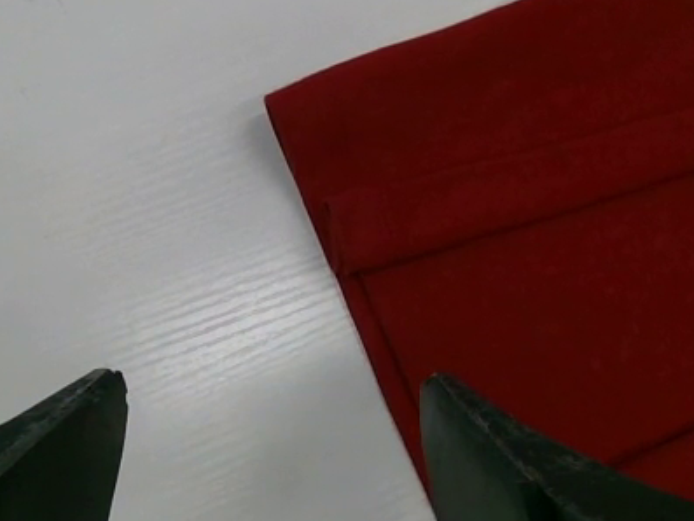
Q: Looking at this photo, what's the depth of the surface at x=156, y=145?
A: Somewhere near 28.4 cm.
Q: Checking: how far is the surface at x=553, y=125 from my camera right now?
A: Depth: 28.3 cm.
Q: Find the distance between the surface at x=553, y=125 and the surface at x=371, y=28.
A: It's about 8.4 cm.
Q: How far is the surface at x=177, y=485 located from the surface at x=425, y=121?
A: ~17.6 cm
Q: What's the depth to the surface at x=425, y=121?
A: 28.0 cm from the camera.
